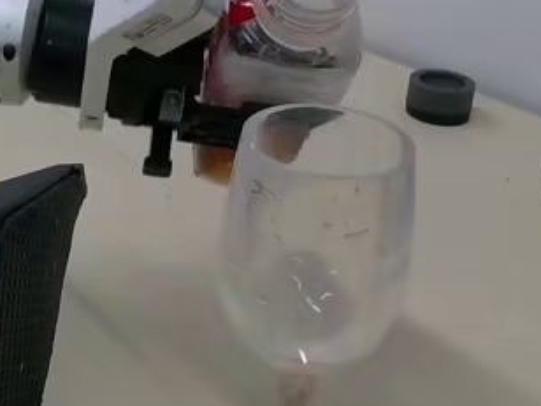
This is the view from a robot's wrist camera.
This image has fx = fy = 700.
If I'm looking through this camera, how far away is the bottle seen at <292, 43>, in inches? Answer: Close to 10.8 in.
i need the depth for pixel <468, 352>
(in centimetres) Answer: Around 40.2 cm.
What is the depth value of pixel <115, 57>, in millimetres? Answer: Somewhere near 270 mm.
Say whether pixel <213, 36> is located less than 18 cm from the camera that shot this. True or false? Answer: false
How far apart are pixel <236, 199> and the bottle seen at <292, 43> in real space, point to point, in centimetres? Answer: It's about 7.7 cm.
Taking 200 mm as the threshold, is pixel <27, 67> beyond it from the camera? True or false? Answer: true
